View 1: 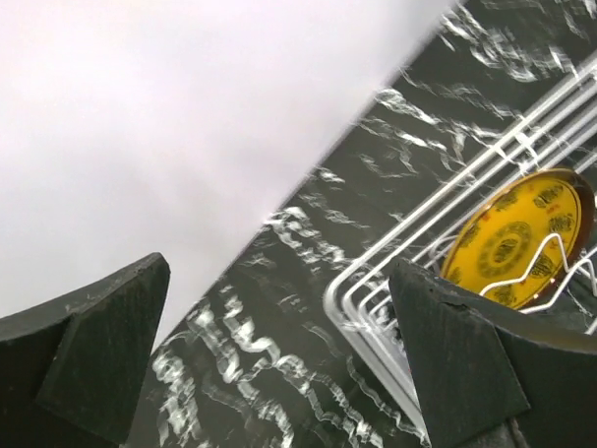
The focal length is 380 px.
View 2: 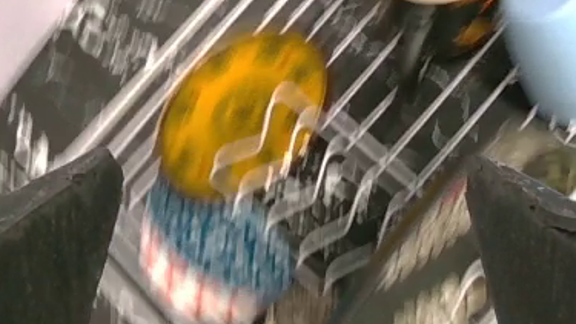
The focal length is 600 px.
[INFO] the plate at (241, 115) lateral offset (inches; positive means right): -1.7
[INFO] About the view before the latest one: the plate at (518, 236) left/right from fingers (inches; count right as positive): +7.7
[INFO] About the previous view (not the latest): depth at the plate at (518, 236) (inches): 12.4
